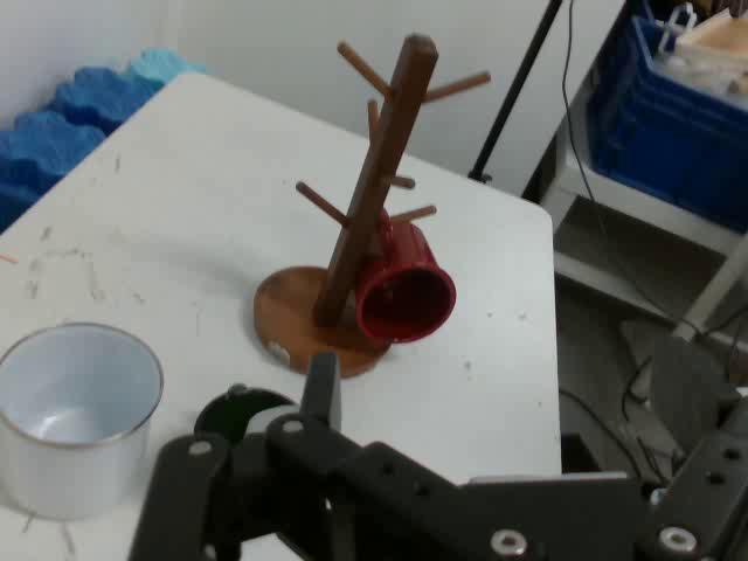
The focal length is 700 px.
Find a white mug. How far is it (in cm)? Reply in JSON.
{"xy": [74, 414], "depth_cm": 54.7}
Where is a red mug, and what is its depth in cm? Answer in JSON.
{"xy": [403, 293], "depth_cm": 70.7}
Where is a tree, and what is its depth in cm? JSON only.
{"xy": [379, 187], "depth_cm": 59.6}
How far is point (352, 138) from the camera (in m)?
1.091
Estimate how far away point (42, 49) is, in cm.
97.6
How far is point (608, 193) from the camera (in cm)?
155.4
